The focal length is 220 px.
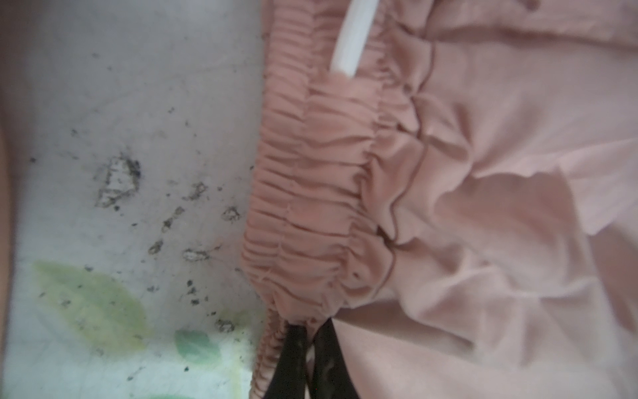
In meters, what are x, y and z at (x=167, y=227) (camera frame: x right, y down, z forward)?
(-0.052, 0.012, 0.081)

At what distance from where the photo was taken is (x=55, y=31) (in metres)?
0.063

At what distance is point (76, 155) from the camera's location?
0.070 metres

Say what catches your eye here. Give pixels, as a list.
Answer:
- white drawstring [348, 37]
- gathered waistband [311, 193]

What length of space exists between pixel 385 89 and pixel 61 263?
0.117 metres

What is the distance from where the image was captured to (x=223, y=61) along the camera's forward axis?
0.073m

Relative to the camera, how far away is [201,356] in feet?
0.310

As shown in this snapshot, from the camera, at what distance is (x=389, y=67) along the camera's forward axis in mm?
63

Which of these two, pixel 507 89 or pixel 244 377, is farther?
pixel 244 377

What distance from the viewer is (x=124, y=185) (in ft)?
0.245

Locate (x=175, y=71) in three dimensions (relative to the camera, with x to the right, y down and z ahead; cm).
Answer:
(-4.3, -3.6, 7.1)

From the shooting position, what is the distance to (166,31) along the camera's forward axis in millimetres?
69

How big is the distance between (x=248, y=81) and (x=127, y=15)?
37mm

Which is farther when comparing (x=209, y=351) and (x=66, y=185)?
(x=209, y=351)

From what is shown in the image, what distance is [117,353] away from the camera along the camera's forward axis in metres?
0.086

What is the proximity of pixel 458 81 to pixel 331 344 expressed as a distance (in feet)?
0.269

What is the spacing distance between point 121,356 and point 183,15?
116 mm
